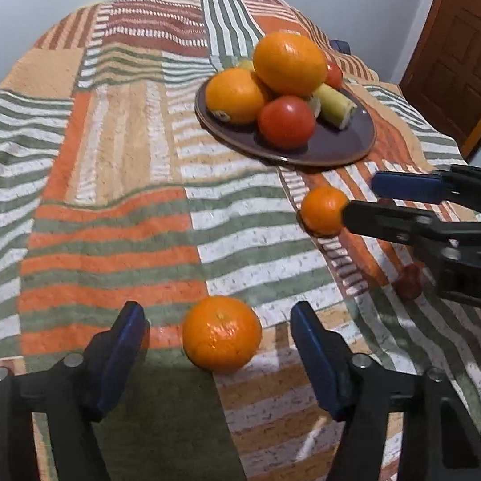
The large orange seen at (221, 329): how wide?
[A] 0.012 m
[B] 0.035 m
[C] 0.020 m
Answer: [B] 0.035 m
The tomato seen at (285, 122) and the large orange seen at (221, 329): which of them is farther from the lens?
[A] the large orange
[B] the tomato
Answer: [B] the tomato
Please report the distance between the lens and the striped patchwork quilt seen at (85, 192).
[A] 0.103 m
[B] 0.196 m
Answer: [B] 0.196 m
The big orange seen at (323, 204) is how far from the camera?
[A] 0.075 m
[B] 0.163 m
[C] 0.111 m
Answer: [B] 0.163 m
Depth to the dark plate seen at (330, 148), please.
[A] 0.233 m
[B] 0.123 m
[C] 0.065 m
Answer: [A] 0.233 m
